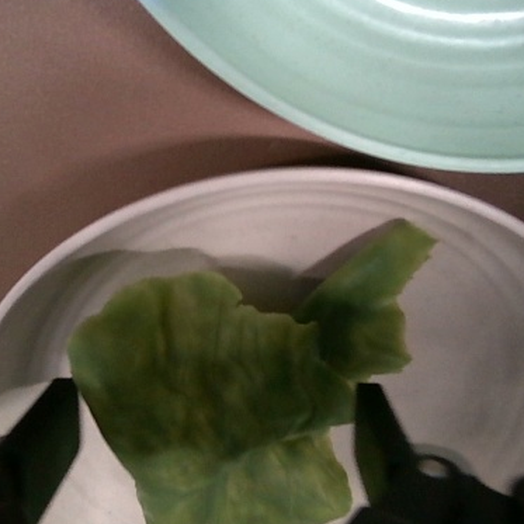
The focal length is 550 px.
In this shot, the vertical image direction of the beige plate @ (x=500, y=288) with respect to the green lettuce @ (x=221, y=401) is up.
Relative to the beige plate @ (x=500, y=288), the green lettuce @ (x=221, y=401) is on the left in the image.
